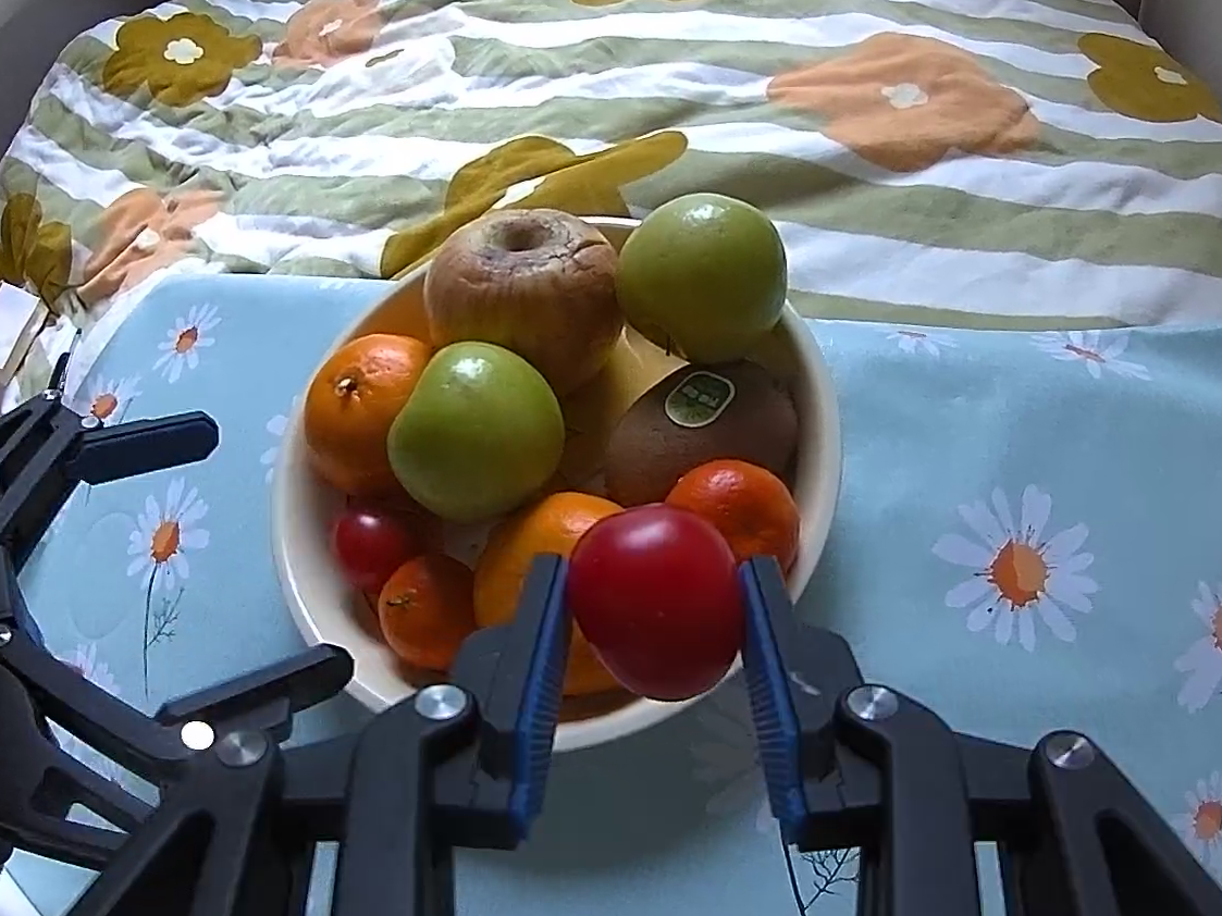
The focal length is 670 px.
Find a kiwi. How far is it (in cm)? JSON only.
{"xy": [699, 416], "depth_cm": 20.0}
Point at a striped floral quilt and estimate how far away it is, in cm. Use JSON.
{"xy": [959, 136], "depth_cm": 56.9}
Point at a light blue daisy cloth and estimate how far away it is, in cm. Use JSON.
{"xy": [1110, 533], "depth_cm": 20.0}
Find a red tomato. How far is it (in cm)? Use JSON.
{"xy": [656, 602], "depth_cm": 10.8}
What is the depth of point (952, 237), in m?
0.513
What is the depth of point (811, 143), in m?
0.569
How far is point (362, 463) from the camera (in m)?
0.210
